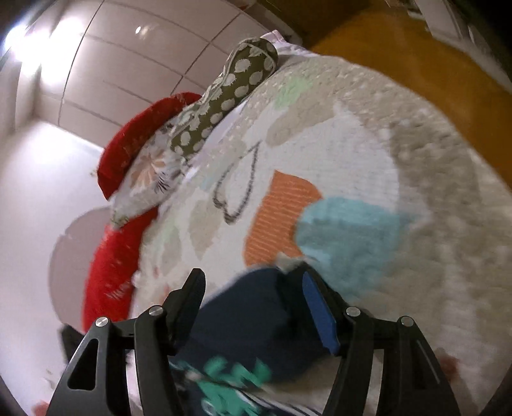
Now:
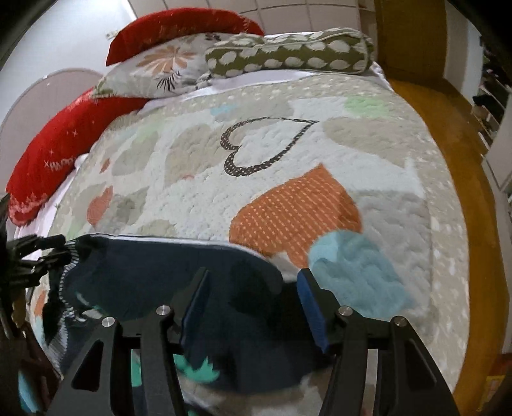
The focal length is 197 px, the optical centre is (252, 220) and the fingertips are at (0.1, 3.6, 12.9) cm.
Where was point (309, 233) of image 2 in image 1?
[289, 227]
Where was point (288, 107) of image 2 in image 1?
[243, 144]
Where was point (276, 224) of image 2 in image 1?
[268, 237]
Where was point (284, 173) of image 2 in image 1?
[258, 197]
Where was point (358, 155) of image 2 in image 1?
[296, 140]
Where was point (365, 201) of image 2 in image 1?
[315, 171]
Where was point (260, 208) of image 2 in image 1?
[254, 233]
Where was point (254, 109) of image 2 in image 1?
[224, 164]
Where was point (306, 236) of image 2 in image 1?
[288, 230]
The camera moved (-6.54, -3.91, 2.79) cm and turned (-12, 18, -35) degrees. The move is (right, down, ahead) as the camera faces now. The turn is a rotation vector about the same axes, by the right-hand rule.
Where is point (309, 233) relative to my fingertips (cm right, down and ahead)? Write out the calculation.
Match in image 1: (289, 227)
Lens distortion: small
Corrected for the turn = (289, 227) rotated by (12, -18, 35) degrees = (232, 189)
Shift in x = 232 - 309 = -77 px
Pixels from centre = 232 - 252 = -20 px
Depth = (focal length * move right - pixels from centre * move ahead) / shift = (197 * (-6.54) - (-20) * 2.79) / (-77) = (-1288.38 - (-55.8)) / (-77) = -1232.58 / (-77) = 16.0 cm
Right of the camera = (x - centre x) * depth / focal length = (309 - 252) * 16.0 / 197 = 4.6 cm
Down from the camera = (y - centre y) * depth / focal length = (233 - 220) * 16.0 / 197 = 1.1 cm
Offset = (right, down, depth) - fingertips = (4.6, 1.1, 16.0) - (0.1, 3.6, 12.9) = (4.5, -2.5, 3.1) cm
Is that point where the fingertips would close? no
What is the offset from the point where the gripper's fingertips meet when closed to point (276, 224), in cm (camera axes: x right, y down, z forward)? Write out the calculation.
Match in image 1: (268, 237)
Lens distortion: small
Corrected for the turn = (268, 237) rotated by (12, -18, 35) degrees = (208, 185)
Shift in x = 208 - 276 = -68 px
Pixels from centre = 208 - 252 = -44 px
Depth = (focal length * move right - pixels from centre * move ahead) / shift = (197 * (-6.54) - (-44) * 2.79) / (-68) = (-1288.38 - (-122.76)) / (-68) = -1165.62 / (-68) = 17.1 cm
Right of the camera = (x - centre x) * depth / focal length = (276 - 252) * 17.1 / 197 = 2.1 cm
Down from the camera = (y - centre y) * depth / focal length = (224 - 220) * 17.1 / 197 = 0.3 cm
Offset = (right, down, depth) - fingertips = (2.1, 0.3, 17.1) - (0.1, 3.6, 12.9) = (2.0, -3.3, 4.2) cm
Is that point where the fingertips would close? no
